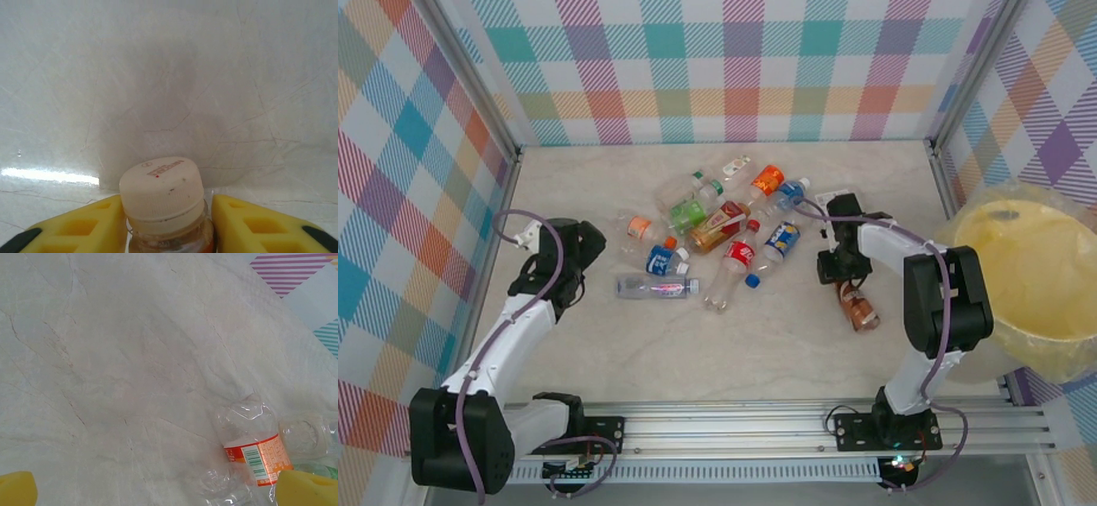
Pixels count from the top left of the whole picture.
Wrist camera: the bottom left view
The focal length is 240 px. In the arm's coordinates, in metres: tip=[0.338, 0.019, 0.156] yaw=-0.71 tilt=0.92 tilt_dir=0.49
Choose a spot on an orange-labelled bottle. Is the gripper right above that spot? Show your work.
Orange-labelled bottle: pixel (255, 456)
Spot straight below the gripper: (86, 485)
Gap right in the image ≈ 0.146 m
Gap up in the image ≈ 0.025 m
Image right, in the arm's axes = (cos(yaw), sin(yaw)) = (cos(-0.71), sin(-0.71)) = (0.758, -0.652)
Image up, in the arm's axes = (-sin(yaw), cos(yaw)) = (0.652, 0.758)
Move = gap right × image right + gap up × image up = 0.146 × (0.758, -0.652) + 0.025 × (0.652, 0.758) = (0.127, -0.076) m
Target = tip + move = (0.338, 0.019) + (0.127, -0.076) = (0.465, -0.057) m
Length of the move = √(0.127² + (-0.076)²) = 0.148 m
Lined up (within 0.02 m)? 0.148 ≥ 0.02, so no
